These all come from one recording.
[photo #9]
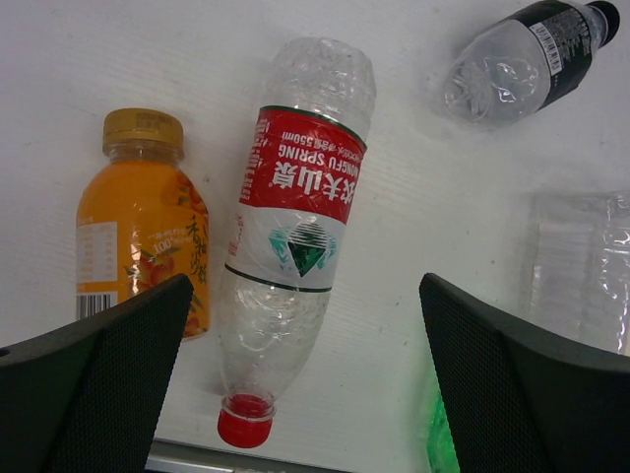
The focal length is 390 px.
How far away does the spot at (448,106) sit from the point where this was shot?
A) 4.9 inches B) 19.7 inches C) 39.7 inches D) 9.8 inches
D
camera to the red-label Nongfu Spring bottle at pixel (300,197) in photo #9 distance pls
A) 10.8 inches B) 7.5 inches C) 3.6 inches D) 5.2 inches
B
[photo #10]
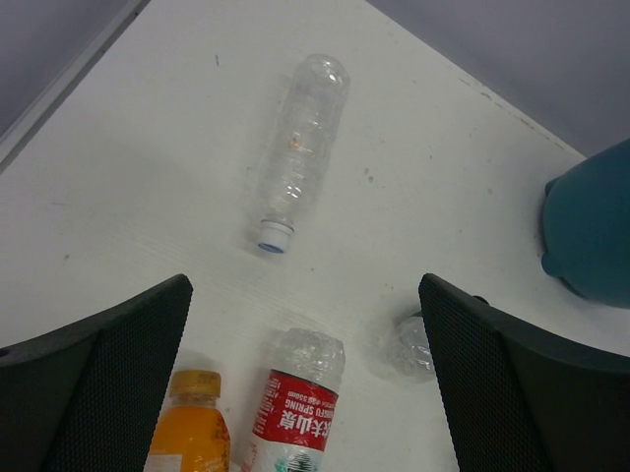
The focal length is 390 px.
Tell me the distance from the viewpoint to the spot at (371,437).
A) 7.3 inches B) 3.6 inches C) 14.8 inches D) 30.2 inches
C
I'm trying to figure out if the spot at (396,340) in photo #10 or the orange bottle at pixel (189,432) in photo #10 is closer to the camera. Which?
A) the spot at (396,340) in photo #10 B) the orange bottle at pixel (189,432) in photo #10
B
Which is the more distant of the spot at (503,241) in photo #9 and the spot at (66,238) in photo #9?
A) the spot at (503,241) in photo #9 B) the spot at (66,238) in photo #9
A
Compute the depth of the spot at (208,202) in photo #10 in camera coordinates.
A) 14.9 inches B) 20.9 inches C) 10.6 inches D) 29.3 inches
A
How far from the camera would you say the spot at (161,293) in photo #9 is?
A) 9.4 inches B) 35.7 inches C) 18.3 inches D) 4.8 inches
D
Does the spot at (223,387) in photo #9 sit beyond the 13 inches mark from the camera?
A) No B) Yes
A
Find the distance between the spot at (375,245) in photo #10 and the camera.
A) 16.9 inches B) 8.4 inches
A
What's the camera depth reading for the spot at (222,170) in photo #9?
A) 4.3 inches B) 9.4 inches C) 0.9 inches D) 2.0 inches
B
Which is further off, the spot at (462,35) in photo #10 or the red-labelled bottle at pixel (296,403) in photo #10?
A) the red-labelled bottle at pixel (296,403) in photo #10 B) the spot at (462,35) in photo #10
B
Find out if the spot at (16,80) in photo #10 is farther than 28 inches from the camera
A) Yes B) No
B
